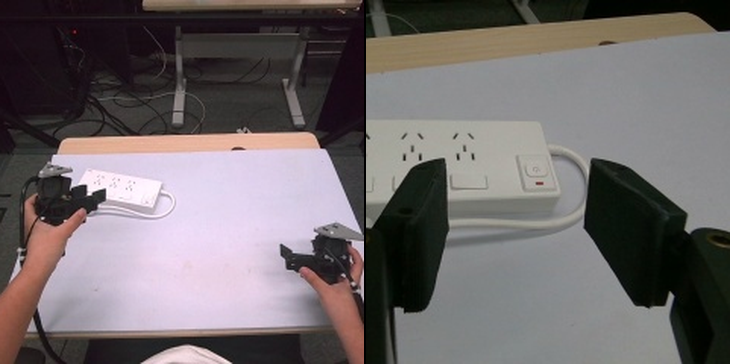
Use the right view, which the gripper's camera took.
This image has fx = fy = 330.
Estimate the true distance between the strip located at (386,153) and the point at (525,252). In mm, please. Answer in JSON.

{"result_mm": 138}

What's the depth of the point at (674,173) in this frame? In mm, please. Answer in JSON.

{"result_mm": 362}

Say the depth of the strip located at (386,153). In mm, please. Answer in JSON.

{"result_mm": 250}

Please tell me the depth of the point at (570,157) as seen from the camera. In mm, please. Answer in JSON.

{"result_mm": 328}

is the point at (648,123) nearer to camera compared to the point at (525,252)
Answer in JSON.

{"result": false}

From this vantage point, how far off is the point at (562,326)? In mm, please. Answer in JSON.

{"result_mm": 239}

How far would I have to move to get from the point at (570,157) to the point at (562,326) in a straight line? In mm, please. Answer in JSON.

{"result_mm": 156}

